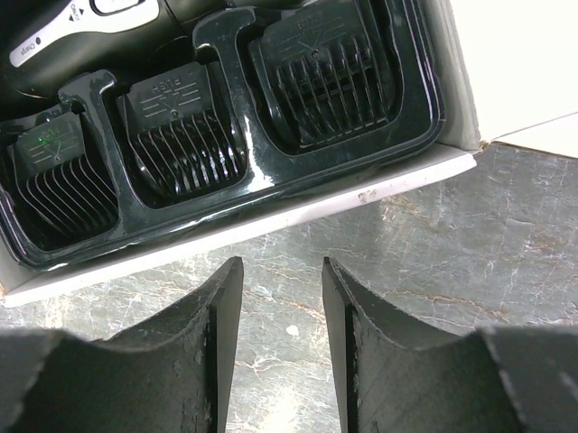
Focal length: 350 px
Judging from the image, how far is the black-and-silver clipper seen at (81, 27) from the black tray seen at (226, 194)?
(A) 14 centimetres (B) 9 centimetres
B
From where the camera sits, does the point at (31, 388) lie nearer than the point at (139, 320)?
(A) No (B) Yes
B
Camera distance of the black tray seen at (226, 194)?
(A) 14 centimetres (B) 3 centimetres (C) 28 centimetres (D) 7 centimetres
A
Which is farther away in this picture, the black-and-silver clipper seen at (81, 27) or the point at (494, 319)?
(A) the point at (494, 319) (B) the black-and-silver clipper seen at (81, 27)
A
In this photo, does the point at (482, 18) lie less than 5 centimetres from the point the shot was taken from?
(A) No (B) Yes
A
